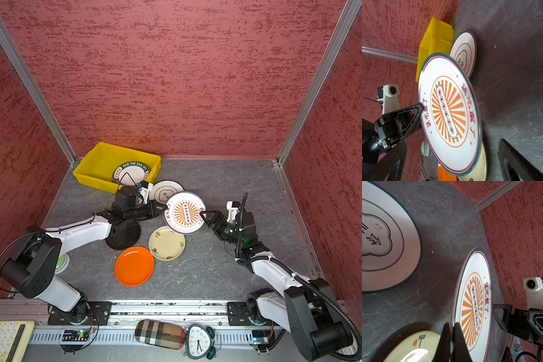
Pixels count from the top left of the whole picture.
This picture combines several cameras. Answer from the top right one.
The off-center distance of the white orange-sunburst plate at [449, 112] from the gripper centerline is 1 mm left.
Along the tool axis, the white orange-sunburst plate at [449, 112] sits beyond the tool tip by 70 mm.
